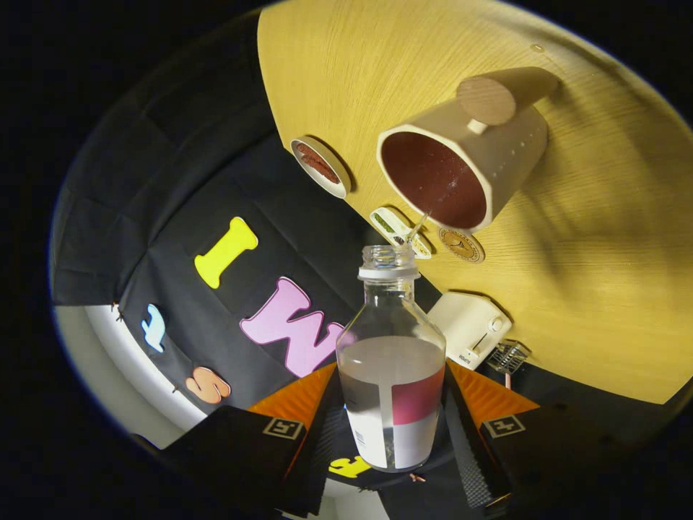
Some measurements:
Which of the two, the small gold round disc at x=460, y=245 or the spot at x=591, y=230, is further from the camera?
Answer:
the small gold round disc at x=460, y=245
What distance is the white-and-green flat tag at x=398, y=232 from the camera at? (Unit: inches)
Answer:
roughly 21.6 in
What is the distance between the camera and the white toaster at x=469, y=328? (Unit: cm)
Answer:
roughly 40.0 cm
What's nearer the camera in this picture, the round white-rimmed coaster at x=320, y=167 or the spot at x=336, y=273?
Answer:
the round white-rimmed coaster at x=320, y=167
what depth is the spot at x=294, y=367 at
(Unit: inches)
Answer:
roughly 29.9 in
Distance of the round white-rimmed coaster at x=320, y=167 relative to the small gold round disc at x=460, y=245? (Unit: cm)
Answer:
roughly 39.9 cm
